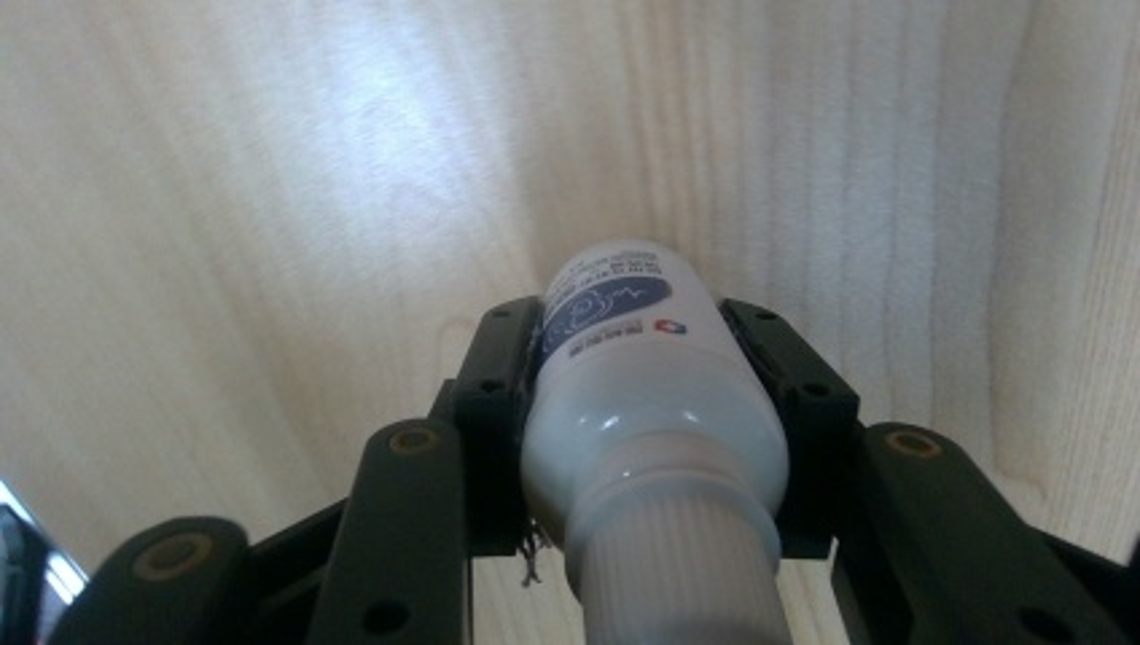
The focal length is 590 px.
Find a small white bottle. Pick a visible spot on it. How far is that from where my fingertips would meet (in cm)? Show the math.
Where the fingertips would meet: at (615, 356), depth ~ 11.2 cm
Small white bottle: at (646, 404), depth ~ 6.7 cm
Ahead = object depth - fingertip depth = 6.7 - 11.2 = -4.5 cm
Right of the fingertips ~ 0.0 cm
Down from the fingertips ~ 0.3 cm
Total distance = sqrt(ahead**2 + right**2 + down**2) = sqrt((-4.5)**2 + 0.0**2 + 0.3**2) = 4.5 cm
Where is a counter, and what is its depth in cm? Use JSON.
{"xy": [270, 202], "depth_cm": 11.3}
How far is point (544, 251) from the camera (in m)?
0.118
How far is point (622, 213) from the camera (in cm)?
11.4
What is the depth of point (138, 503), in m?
0.149
